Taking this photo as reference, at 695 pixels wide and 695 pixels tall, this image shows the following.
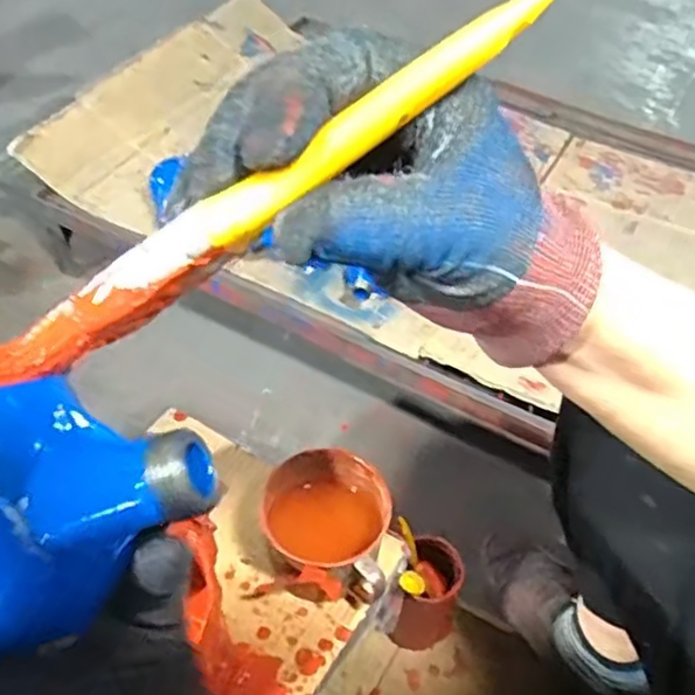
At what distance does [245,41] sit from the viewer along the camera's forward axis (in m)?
1.400

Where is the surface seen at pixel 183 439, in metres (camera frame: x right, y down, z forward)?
(-0.046, 0.026, 0.212)

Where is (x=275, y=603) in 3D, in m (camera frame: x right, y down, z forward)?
(-0.056, 0.198, 0.576)

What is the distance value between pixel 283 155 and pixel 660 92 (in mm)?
1798

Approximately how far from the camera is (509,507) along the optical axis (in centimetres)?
89.0

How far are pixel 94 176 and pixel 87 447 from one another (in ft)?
3.335

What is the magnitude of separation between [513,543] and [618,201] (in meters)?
0.627

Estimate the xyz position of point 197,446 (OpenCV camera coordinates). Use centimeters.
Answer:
(-4.3, 2.9, 21.6)

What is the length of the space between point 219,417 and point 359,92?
0.824 m

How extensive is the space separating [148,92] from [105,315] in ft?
3.754

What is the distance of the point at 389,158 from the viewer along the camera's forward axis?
0.238 metres

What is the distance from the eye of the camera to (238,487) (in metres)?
0.640

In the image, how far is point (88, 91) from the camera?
3.975 feet

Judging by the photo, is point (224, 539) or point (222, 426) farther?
point (222, 426)

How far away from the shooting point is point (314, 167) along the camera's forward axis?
0.214 metres

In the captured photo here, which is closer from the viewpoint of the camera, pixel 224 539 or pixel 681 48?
pixel 224 539

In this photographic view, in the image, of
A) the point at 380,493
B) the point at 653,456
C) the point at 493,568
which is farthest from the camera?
the point at 493,568

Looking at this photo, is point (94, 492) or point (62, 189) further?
point (62, 189)

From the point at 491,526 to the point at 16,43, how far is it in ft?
4.994

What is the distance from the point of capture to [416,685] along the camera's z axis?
0.756 metres

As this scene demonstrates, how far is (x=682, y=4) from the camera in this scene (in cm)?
203.4

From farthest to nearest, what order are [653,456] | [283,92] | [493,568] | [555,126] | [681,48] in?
[681,48]
[555,126]
[493,568]
[653,456]
[283,92]

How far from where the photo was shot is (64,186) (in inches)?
44.26
